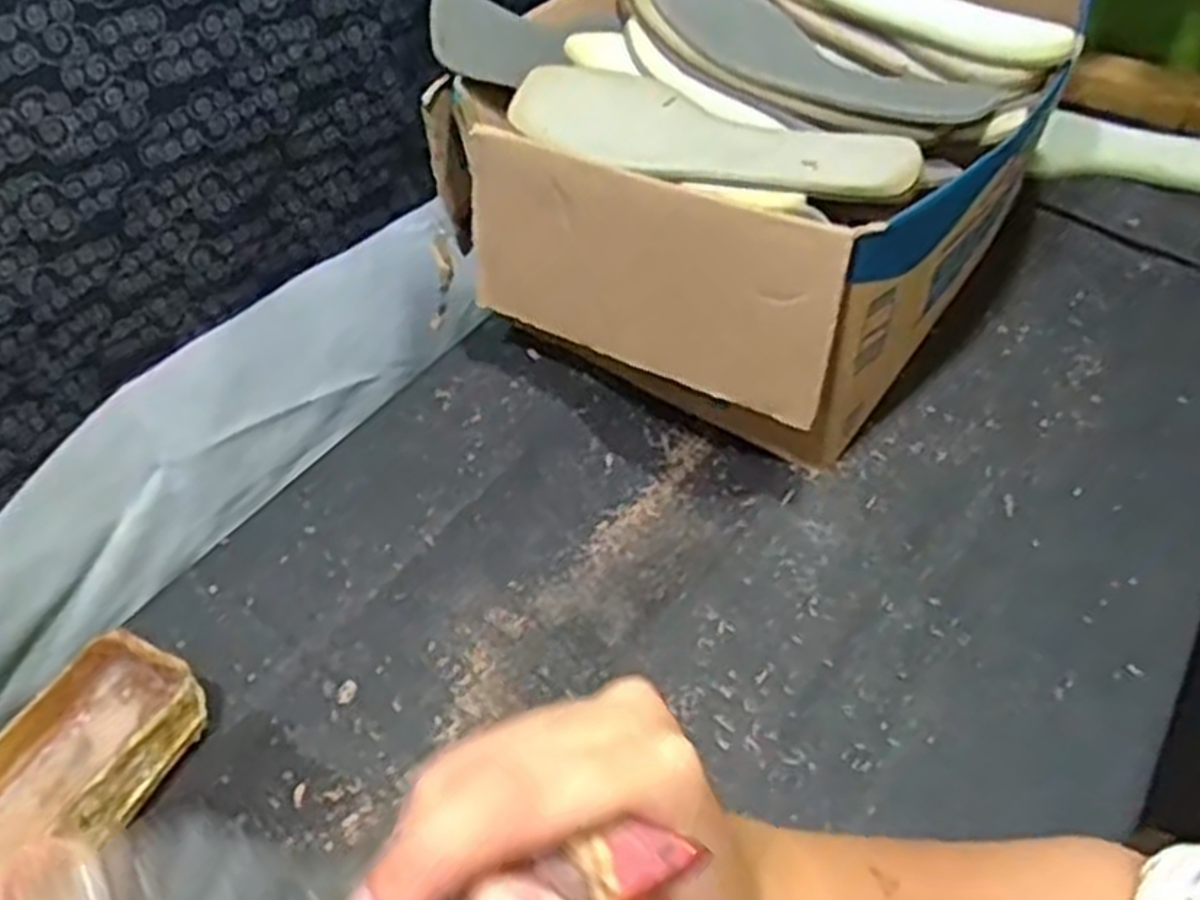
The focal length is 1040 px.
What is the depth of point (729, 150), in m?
0.579
